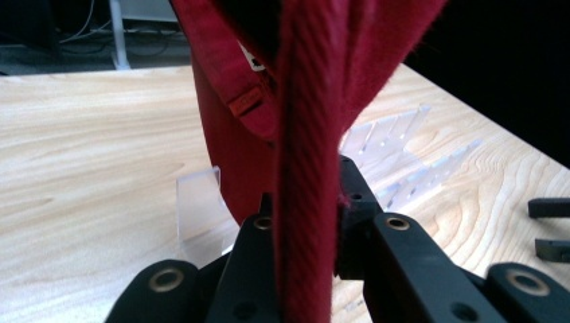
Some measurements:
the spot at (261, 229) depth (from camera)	7.5 cm
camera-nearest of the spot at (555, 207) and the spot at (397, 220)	the spot at (397, 220)
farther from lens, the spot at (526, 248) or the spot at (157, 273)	the spot at (526, 248)
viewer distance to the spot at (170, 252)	28.0 cm
